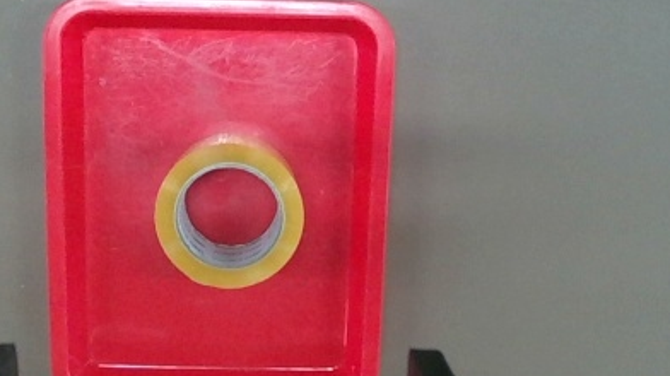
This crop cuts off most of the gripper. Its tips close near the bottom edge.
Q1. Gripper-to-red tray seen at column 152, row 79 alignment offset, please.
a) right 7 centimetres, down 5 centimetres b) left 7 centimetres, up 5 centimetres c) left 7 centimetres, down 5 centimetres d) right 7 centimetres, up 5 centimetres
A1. b) left 7 centimetres, up 5 centimetres

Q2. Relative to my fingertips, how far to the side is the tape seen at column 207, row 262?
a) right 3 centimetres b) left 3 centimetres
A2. b) left 3 centimetres

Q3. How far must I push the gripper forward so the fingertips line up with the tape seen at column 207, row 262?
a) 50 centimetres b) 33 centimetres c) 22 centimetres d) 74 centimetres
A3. b) 33 centimetres

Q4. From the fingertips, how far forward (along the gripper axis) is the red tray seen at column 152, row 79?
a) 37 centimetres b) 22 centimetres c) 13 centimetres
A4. a) 37 centimetres

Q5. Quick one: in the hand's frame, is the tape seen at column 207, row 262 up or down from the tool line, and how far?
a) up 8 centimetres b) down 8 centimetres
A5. b) down 8 centimetres

